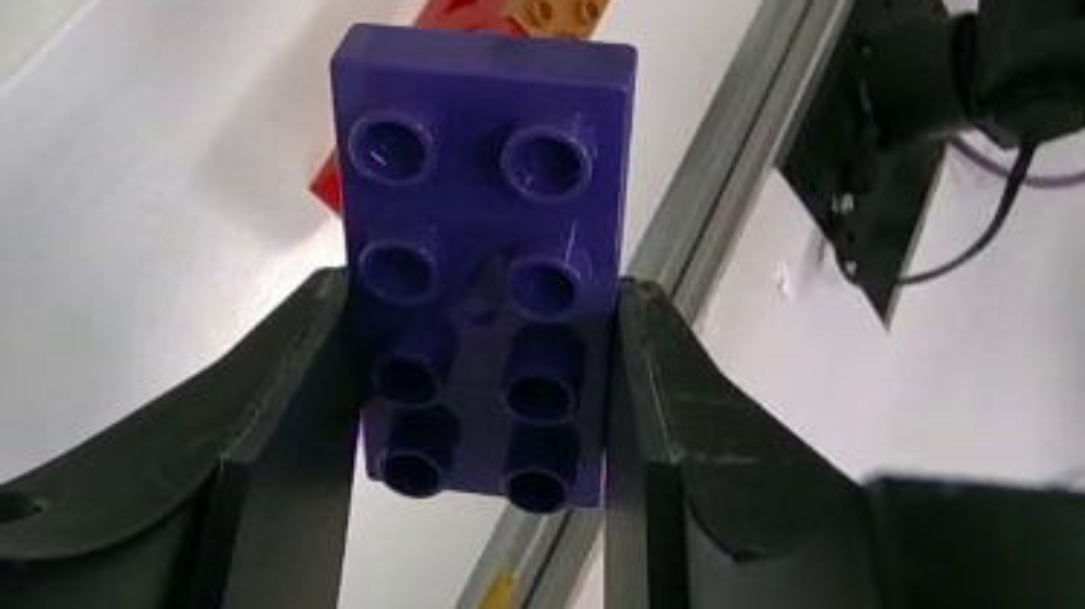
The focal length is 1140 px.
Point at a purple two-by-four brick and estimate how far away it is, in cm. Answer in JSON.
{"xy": [485, 262], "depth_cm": 13.0}
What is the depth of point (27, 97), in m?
0.331
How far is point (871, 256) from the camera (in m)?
0.605
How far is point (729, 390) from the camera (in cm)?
10.3
